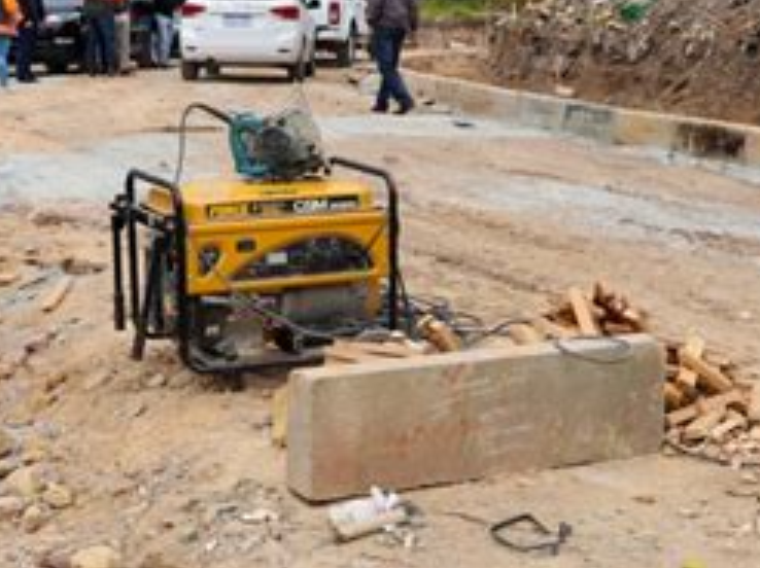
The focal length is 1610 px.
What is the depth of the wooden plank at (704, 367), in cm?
614.8
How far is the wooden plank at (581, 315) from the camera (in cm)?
649.6
